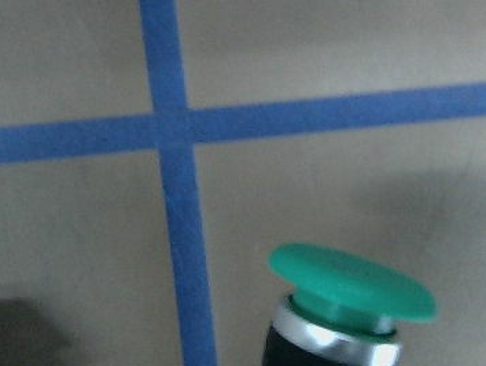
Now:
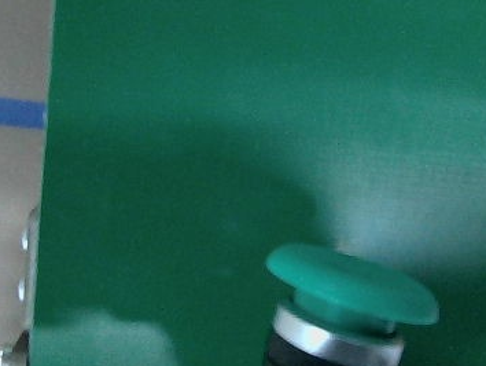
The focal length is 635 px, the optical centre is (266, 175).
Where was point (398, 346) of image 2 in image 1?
moved
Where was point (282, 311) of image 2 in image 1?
moved
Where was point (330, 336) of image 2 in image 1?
moved
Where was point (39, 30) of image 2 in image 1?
out of view
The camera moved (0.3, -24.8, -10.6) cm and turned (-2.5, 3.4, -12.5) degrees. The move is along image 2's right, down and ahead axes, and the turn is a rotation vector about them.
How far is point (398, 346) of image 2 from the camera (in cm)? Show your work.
In image 1: it moved, so can't triangulate
Estimated depth ≈ 15.0 cm
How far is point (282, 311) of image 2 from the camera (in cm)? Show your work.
In image 1: it moved, so can't triangulate
Estimated depth ≈ 15.6 cm
